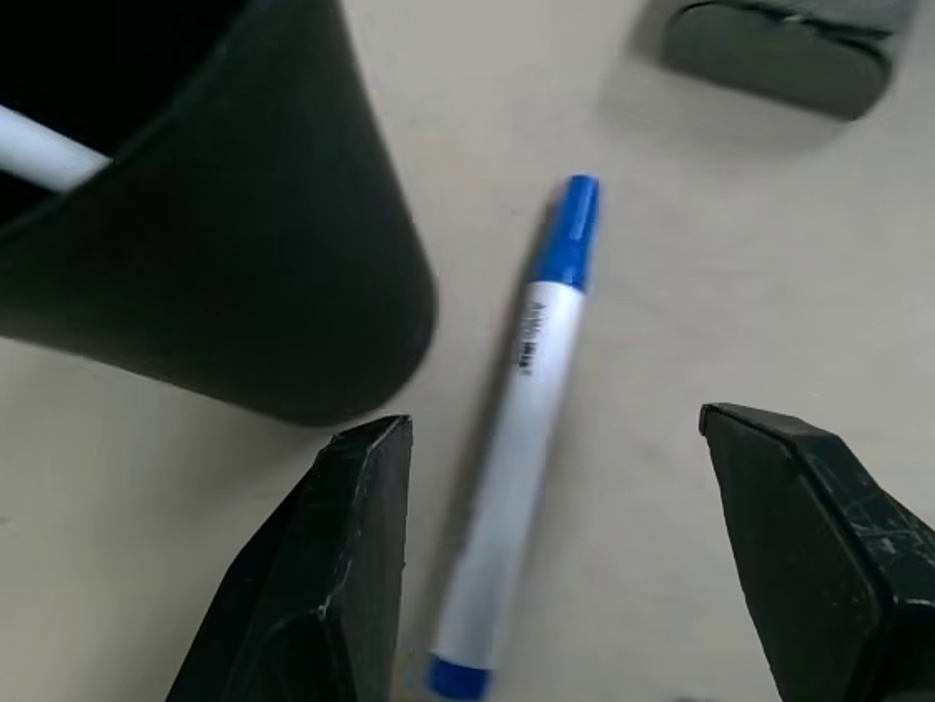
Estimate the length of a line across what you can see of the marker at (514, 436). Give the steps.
Actual size ≈ 1.3 cm
Opposite edges: (493, 431), (548, 444)
Size in the image = √((548 − 493)² + (444 − 431)²) = 57 px
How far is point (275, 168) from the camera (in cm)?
7.9
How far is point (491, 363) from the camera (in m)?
0.165
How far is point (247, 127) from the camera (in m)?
0.071
